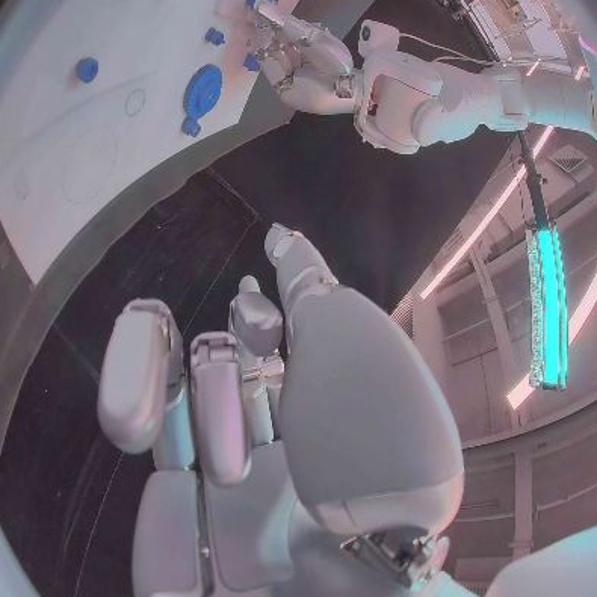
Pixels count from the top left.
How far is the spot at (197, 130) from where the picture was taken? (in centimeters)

It's about 22.1 cm away.

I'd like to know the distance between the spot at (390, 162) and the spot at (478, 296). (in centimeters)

I get 222.9 cm.

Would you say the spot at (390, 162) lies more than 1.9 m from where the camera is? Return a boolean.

false

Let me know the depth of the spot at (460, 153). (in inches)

About 33.8 in.

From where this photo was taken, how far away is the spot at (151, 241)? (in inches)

About 23.6 in from the camera.

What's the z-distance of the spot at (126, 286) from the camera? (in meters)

It's roughly 0.551 m from the lens.

